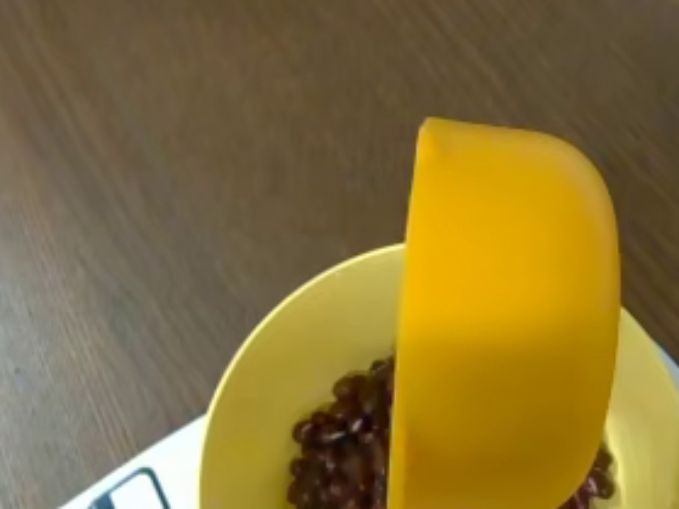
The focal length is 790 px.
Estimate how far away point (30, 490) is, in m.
0.292
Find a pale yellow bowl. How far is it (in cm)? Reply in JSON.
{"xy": [329, 329], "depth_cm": 22.4}
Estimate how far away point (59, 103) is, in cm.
37.2
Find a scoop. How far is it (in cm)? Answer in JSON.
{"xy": [507, 310], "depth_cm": 10.7}
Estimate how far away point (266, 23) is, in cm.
37.5
